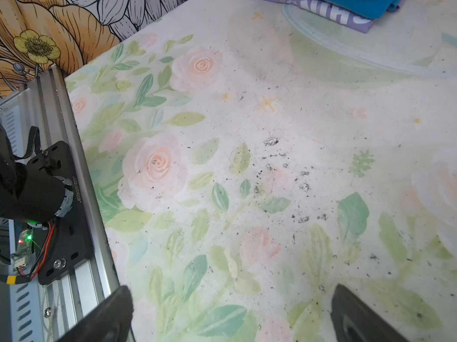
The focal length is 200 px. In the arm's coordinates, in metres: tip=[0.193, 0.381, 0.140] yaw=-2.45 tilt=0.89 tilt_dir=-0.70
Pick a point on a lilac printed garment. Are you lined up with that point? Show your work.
Lilac printed garment: at (355, 23)
Spot straight below the gripper: (256, 281)
Error right in the picture ≈ 0.166 m
Error up in the picture ≈ 0.324 m
Picture right, in the arm's axes = (cos(yaw), sin(yaw)) = (cos(-2.45), sin(-2.45)) = (-0.770, -0.638)
Picture up, in the arm's axes = (-sin(yaw), cos(yaw)) = (0.638, -0.770)
Move = error right · picture right + error up · picture up = 0.166 · (-0.770, -0.638) + 0.324 · (0.638, -0.770) = (0.079, -0.355) m
Goal = tip + move = (0.193, 0.381) + (0.079, -0.355) = (0.272, 0.026) m
Distance to move = √(0.079² + (-0.355)²) = 0.364 m
Lined up (within 0.02 m)? 0.364 ≥ 0.02, so no
